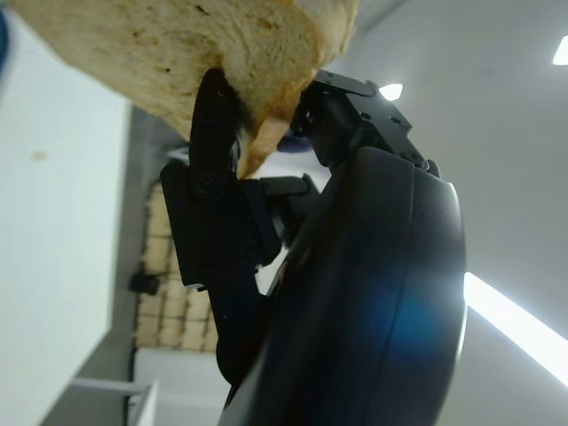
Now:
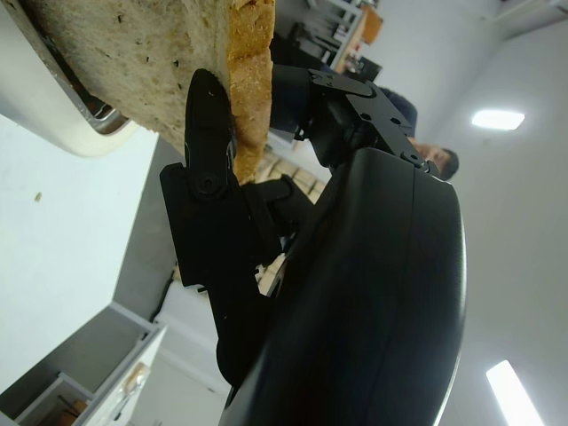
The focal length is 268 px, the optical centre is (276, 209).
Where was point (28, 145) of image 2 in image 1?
[26, 85]
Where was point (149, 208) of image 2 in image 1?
hidden
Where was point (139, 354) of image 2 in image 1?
[141, 417]
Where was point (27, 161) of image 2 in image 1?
[25, 105]
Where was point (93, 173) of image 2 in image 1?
[79, 142]
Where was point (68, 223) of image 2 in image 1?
[63, 204]
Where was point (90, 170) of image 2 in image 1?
[76, 138]
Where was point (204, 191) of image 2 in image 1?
on the gripper
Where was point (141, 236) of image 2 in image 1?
hidden
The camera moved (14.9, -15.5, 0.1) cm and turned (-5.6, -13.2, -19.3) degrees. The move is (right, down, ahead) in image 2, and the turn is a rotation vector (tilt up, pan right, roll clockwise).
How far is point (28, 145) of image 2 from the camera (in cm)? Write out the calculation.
In image 1: (26, 85)
Lens distortion: too large to triangulate
Estimated depth ~ 30.1 cm
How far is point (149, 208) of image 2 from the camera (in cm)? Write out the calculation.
In image 1: hidden, so can't triangulate
Estimated depth ~ 225.6 cm
